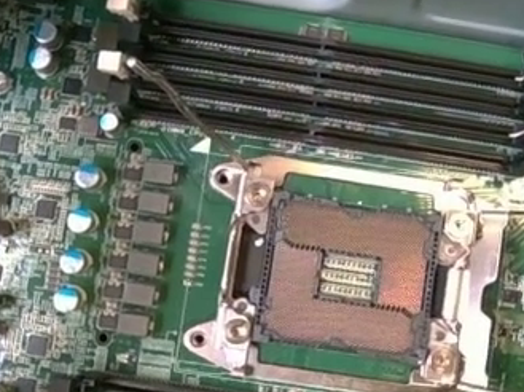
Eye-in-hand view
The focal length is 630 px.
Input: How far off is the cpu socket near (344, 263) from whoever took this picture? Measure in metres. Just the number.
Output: 0.216
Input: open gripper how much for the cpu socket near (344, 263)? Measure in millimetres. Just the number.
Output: 85
